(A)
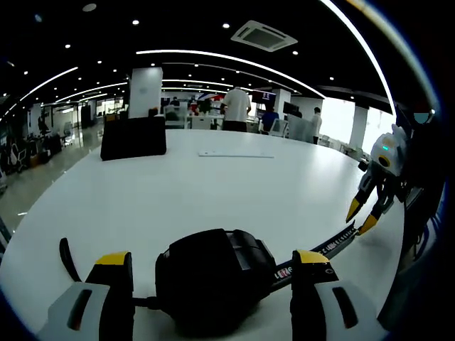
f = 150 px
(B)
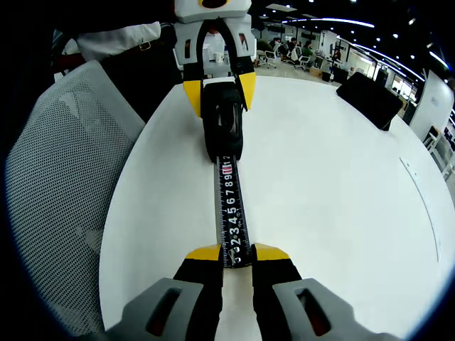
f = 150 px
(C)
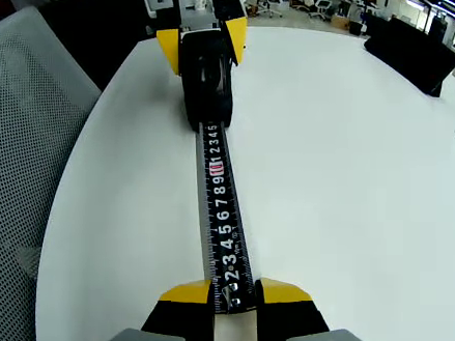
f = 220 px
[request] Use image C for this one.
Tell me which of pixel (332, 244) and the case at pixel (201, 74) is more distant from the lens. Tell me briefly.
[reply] The case at pixel (201, 74) is the farther one.
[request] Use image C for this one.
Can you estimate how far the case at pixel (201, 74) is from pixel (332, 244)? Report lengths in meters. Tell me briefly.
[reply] It's about 0.167 meters.
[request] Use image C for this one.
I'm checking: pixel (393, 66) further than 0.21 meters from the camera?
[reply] Yes
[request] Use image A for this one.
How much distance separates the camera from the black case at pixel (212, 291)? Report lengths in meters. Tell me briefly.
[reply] 0.061 meters.
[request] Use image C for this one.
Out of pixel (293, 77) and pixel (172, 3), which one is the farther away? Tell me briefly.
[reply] I think pixel (293, 77).
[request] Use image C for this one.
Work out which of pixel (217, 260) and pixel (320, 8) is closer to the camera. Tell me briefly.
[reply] Pixel (217, 260) is the nearer one.
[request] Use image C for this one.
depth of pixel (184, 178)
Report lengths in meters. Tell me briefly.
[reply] It's about 0.174 meters away.
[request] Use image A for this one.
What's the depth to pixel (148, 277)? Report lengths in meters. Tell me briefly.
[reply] I'd say 0.117 meters.
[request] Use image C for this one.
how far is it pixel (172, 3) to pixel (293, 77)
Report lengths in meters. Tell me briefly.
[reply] 0.195 meters or so.
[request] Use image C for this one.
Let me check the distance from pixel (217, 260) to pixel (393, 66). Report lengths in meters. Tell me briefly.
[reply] Best guess: 0.532 meters.
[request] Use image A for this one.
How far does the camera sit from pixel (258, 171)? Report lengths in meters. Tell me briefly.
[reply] It's about 0.392 meters away.
